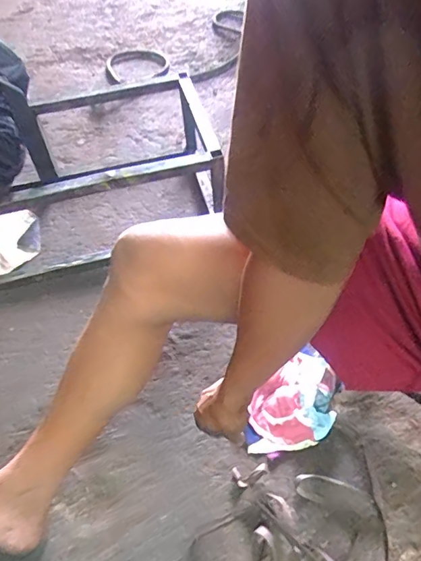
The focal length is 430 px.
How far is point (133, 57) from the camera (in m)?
1.507
